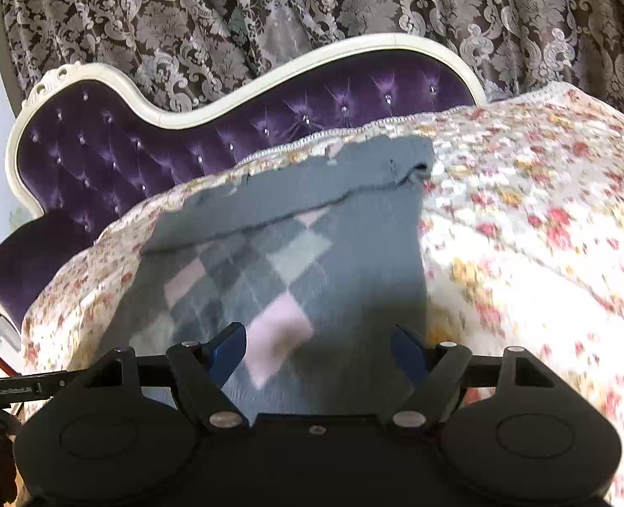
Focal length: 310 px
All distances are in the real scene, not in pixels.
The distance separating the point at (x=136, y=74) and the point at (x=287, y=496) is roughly 989 mm.
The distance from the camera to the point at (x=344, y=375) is 171 mm.
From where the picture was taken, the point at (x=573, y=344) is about 160 mm away.
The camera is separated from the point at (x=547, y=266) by 199 mm.
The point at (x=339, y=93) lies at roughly 581 mm from the camera.
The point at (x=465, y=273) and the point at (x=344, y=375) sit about 131 mm from each other.
